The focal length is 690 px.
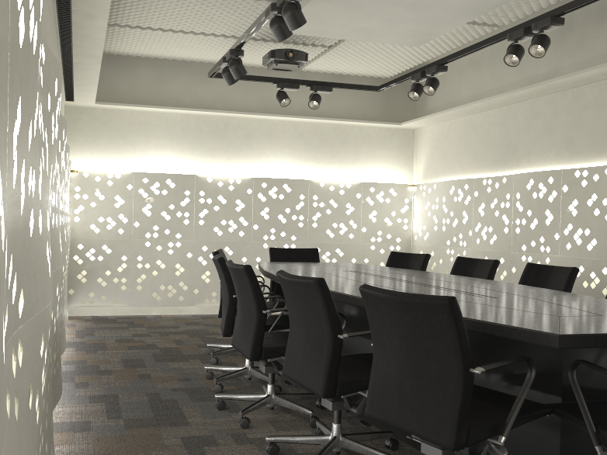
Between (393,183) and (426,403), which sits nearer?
(426,403)

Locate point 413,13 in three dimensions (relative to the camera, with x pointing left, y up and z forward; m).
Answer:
(-0.62, 1.21, 3.94)

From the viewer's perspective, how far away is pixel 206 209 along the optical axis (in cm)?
682

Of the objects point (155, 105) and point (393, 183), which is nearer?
point (155, 105)

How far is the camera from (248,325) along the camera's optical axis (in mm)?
3257

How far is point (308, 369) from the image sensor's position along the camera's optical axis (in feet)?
8.70

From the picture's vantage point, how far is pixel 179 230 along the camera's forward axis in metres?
6.75

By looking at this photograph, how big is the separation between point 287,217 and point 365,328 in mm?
3784

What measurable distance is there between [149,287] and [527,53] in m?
4.00

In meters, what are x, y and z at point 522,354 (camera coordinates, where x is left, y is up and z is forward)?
(-0.78, -0.45, 2.47)

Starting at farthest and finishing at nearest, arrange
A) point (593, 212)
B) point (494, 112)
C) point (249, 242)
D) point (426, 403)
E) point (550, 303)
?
point (249, 242) > point (494, 112) > point (593, 212) > point (550, 303) > point (426, 403)

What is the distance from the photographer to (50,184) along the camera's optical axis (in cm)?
201

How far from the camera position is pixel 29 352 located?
1270mm

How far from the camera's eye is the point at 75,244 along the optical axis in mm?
6416

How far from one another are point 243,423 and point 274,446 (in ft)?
1.28

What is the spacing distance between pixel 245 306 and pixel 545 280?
178 centimetres

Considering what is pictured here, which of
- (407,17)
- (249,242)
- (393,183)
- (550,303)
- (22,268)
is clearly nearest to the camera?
(22,268)

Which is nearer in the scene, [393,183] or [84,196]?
[84,196]

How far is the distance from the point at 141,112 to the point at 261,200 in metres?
1.47

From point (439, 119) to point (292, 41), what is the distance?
181 cm

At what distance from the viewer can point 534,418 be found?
2.17m

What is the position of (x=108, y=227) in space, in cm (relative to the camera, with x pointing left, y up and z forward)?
(191, 0, 665)

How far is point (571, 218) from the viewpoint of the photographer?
16.9 feet
